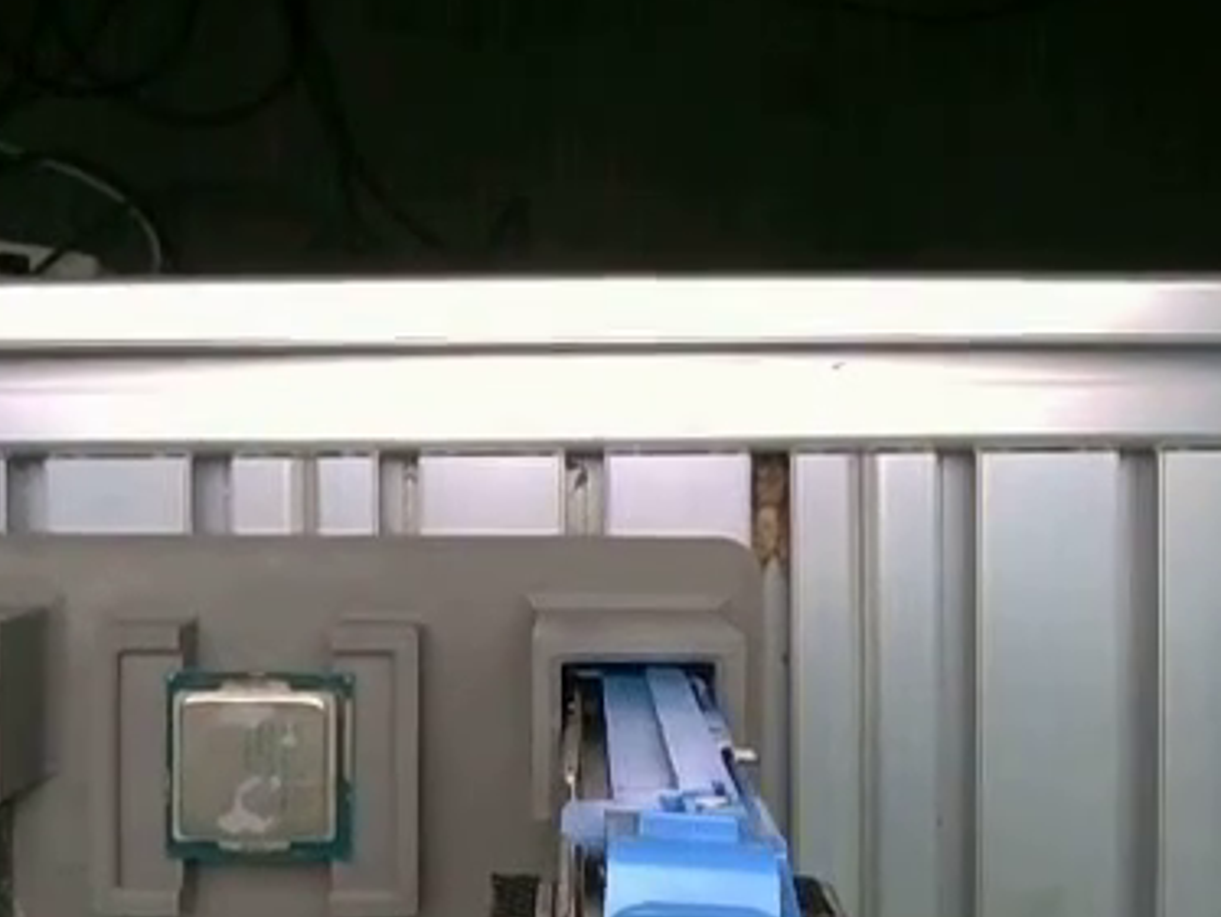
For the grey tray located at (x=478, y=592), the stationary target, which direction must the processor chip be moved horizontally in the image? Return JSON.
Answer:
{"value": "right"}
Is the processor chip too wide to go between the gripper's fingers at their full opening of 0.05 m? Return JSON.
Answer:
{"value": false}
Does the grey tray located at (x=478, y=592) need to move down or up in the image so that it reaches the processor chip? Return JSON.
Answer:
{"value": "down"}
